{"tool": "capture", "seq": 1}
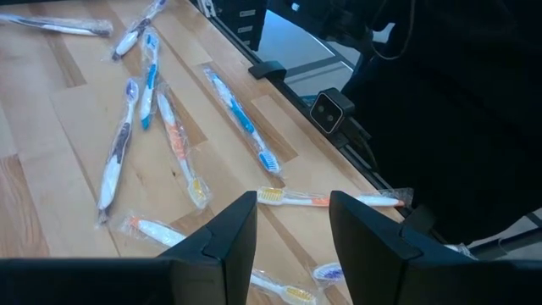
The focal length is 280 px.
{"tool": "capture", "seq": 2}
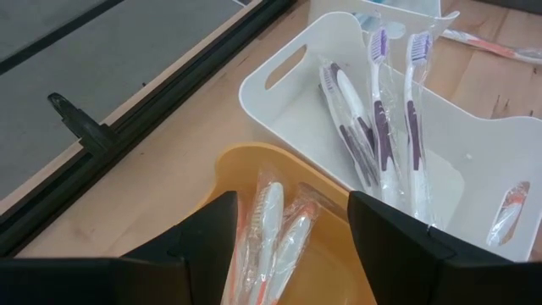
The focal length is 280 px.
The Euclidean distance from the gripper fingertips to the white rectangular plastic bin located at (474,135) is 20 centimetres.
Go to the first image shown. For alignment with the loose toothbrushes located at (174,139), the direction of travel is left.
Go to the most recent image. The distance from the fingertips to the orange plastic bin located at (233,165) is 8 centimetres.
